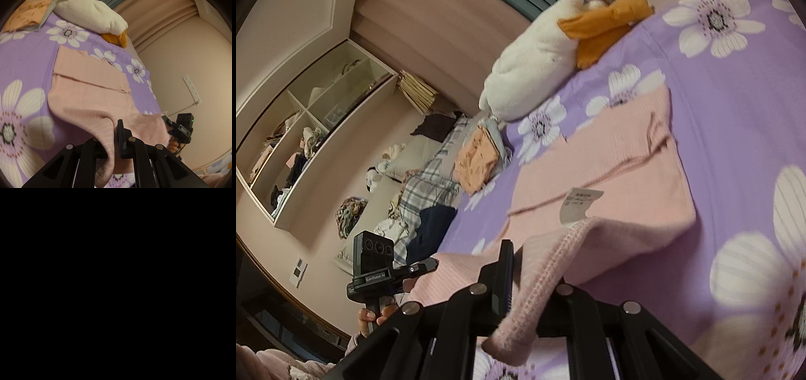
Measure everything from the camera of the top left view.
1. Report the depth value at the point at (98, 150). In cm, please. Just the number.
7.0
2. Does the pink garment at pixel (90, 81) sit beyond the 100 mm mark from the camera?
yes
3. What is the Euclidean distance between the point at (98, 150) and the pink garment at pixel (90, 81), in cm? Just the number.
26.6
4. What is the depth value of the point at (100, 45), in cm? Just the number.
46.6
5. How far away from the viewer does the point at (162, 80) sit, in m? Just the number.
1.141
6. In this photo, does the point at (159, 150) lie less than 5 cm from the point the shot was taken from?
no
